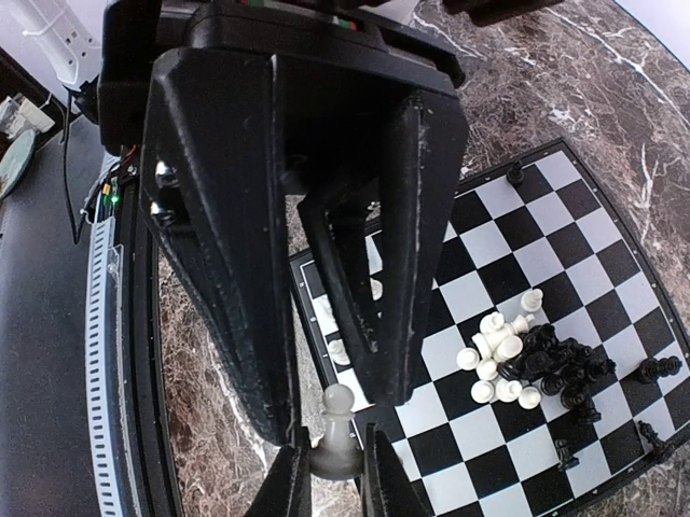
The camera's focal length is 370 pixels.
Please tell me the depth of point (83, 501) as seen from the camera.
Approx. 294 millimetres.
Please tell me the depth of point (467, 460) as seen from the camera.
Approx. 218 millimetres.
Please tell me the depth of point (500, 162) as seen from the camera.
Approx. 312 millimetres.
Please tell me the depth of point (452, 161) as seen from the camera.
Approx. 86 millimetres.
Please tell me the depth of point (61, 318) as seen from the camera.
Approx. 400 millimetres.
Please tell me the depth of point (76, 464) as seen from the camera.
Approx. 314 millimetres.
